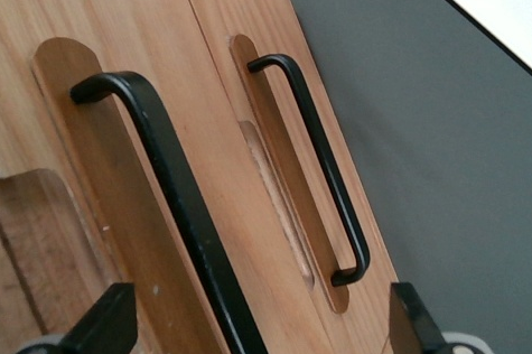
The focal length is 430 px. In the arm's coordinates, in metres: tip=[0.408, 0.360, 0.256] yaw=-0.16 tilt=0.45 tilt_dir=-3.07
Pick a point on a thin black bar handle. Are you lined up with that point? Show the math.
Thin black bar handle: at (174, 198)
Where the gripper would land: (403, 137)
Offset right in the image ≈ -0.029 m
Offset up in the image ≈ 0.033 m, ignoring height (the point only appears below the landing spot because of the viewpoint)
Image right, in the arm's axes = (cos(yaw), sin(yaw)) = (cos(-0.16), sin(-0.16)) = (0.987, -0.159)
Image up, in the arm's axes = (-sin(yaw), cos(yaw)) = (0.159, 0.987)
Move = offset right × image right + offset up × image up = -0.029 × (0.987, -0.159) + 0.033 × (0.159, 0.987) = (-0.023, 0.037) m
Target = tip + move = (0.408, 0.360) + (-0.023, 0.037) = (0.385, 0.397) m
Distance to move = √((-0.023)² + 0.037²) = 0.044 m
Lined up (within 0.02 m)? 0.044 ≥ 0.02, so no
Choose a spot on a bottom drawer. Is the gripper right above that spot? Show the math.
Bottom drawer: at (269, 154)
Where the gripper would land: (403, 137)
Offset right in the image ≈ -0.062 m
Offset up in the image ≈ 0.013 m, ignoring height (the point only appears below the landing spot because of the viewpoint)
Image right, in the arm's axes = (cos(yaw), sin(yaw)) = (cos(-0.16), sin(-0.16)) = (0.987, -0.159)
Image up, in the arm's axes = (-sin(yaw), cos(yaw)) = (0.159, 0.987)
Move = offset right × image right + offset up × image up = -0.062 × (0.987, -0.159) + 0.013 × (0.159, 0.987) = (-0.059, 0.023) m
Target = tip + move = (0.408, 0.360) + (-0.059, 0.023) = (0.349, 0.383) m
Distance to move = √((-0.059)² + 0.023²) = 0.063 m
Lined up (within 0.02 m)? 0.063 ≥ 0.02, so no
